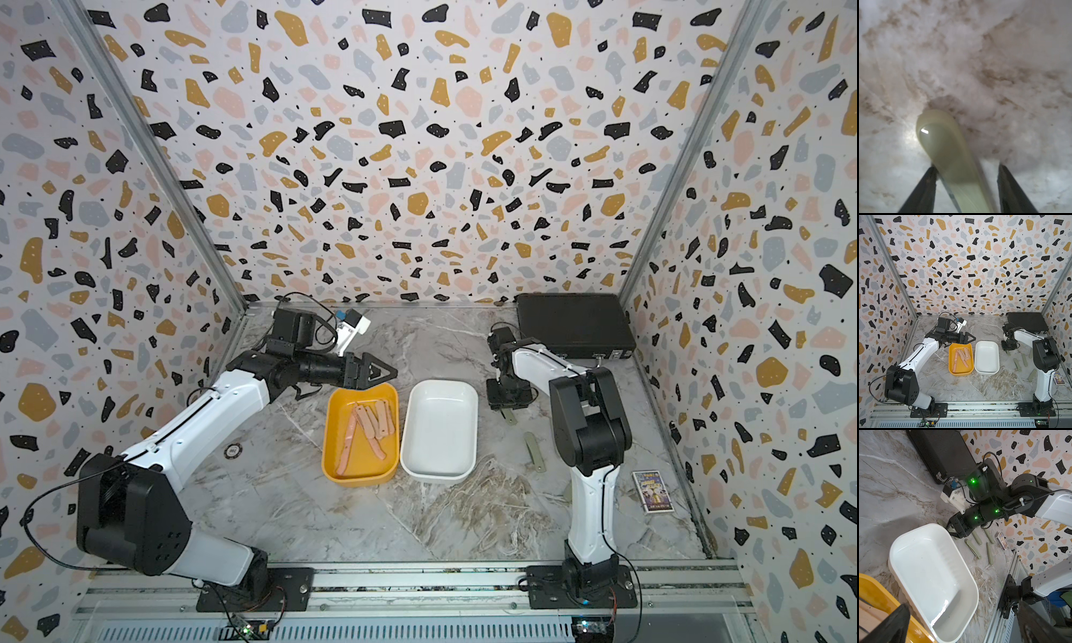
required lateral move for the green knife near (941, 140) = Left
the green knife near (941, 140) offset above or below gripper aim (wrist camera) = 2.9 cm up
